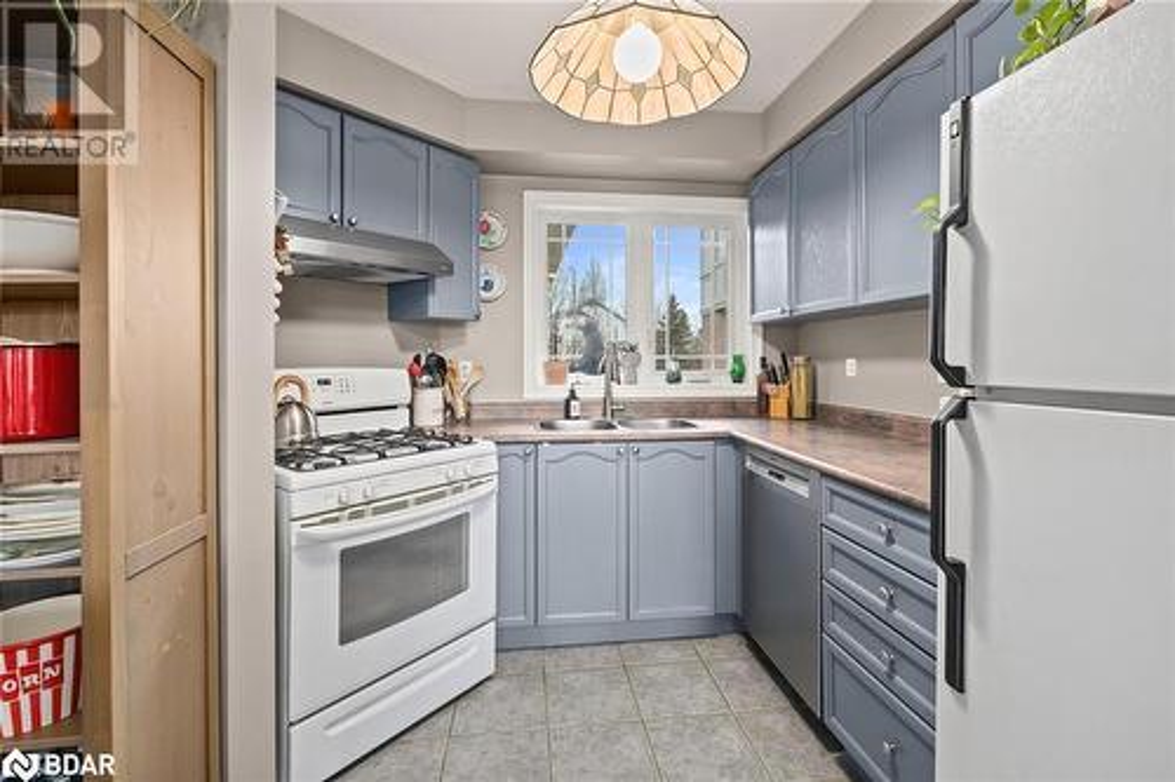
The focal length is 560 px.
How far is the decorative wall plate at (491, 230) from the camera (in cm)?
293.0
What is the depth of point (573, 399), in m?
2.89
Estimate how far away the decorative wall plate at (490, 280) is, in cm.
293.9
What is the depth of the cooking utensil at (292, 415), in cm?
195.3
